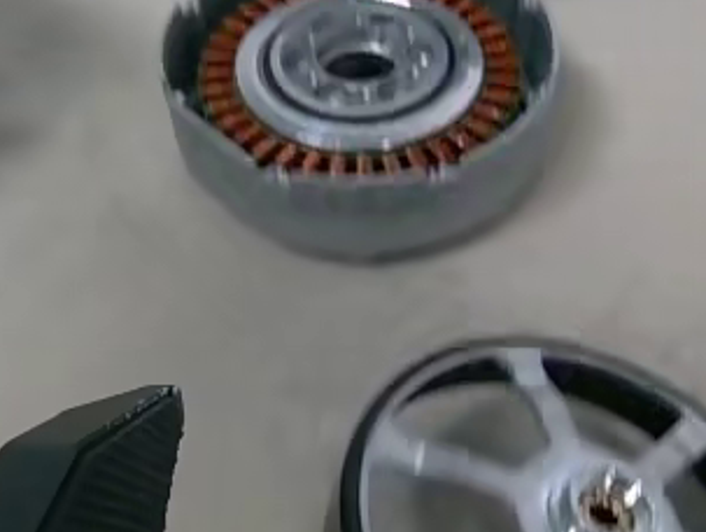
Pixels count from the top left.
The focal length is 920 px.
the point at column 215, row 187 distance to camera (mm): 217
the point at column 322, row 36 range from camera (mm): 222
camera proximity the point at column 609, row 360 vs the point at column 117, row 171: point at column 609, row 360
